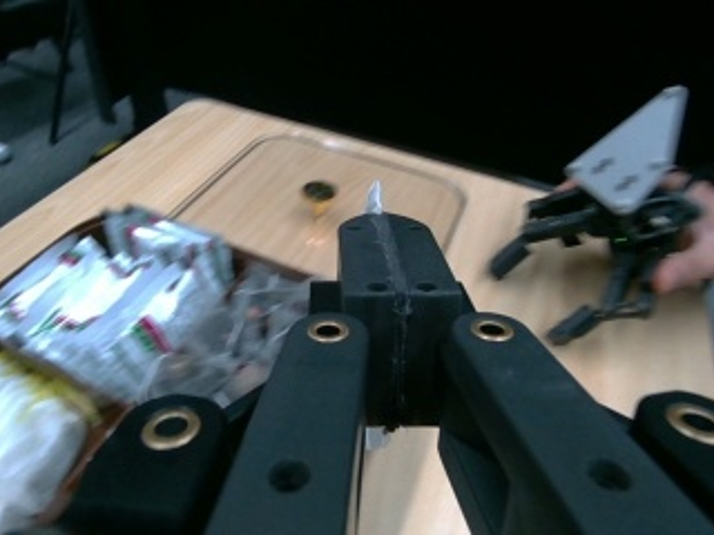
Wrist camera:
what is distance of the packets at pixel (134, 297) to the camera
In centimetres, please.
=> 30.4 cm
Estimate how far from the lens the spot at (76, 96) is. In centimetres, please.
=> 195.2 cm
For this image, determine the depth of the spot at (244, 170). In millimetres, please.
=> 516 mm
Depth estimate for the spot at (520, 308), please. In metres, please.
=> 0.407 m
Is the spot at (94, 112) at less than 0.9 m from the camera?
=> no
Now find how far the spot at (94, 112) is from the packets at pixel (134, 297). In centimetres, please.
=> 190.4 cm
